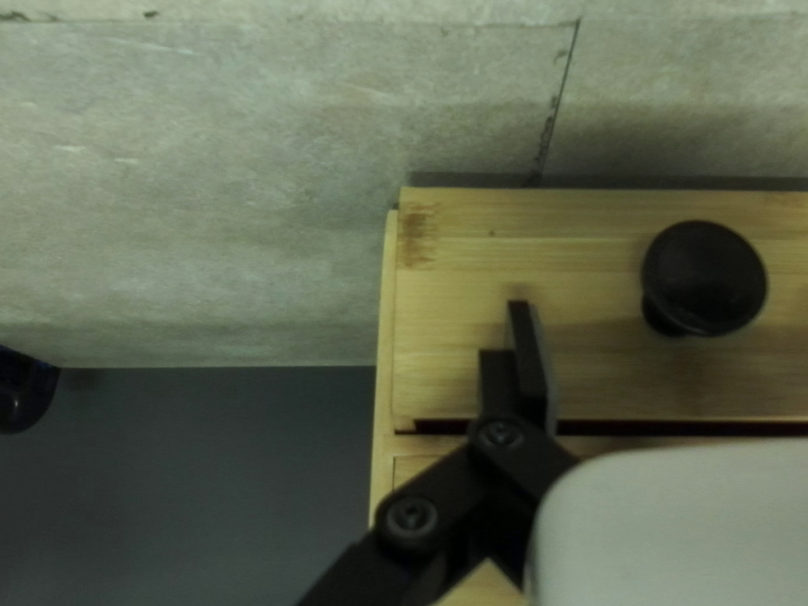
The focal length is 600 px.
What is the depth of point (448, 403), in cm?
15.6
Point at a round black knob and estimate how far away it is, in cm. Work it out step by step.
Pixel: (706, 278)
Endpoints: (641, 278), (767, 278)
Span in pixels = 767 - 641 = 126 px
True span ≈ 3.2 cm
Depth = focal length × true span / span in pixels = 600 × 3.2 / 126 = 15.2 cm
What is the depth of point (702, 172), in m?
0.190
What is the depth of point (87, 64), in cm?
14.6
